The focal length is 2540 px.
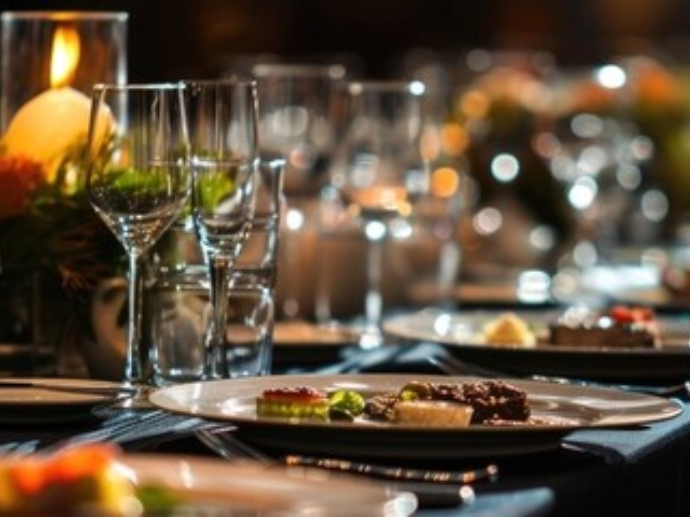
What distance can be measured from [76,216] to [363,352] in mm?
511

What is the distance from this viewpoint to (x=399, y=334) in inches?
112

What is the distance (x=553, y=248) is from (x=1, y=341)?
2.09m

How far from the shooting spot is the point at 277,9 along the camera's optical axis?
1122 cm

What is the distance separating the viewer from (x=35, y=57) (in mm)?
2753

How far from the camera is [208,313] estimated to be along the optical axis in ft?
8.02

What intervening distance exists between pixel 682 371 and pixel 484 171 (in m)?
1.91

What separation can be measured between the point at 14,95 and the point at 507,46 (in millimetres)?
9914

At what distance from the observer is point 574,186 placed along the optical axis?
4.37 meters

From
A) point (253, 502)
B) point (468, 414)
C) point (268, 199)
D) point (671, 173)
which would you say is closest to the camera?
point (253, 502)

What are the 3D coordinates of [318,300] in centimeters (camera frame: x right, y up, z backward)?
(-4, -5, -333)

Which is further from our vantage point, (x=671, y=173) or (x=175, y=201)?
(x=671, y=173)

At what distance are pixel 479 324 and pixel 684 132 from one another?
2.35 meters

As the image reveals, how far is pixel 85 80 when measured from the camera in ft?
9.06

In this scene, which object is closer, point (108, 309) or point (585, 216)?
point (108, 309)

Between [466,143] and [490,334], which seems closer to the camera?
[490,334]

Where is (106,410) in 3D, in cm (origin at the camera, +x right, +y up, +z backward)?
(-21, -13, -221)

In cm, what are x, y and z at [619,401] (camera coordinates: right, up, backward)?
(24, -12, -219)

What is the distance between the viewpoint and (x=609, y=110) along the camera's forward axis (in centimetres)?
461

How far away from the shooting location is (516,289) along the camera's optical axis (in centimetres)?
380

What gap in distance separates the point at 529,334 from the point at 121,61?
1.81 ft

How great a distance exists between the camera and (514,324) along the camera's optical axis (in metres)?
2.85

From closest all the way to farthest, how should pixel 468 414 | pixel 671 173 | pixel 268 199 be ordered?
1. pixel 468 414
2. pixel 268 199
3. pixel 671 173
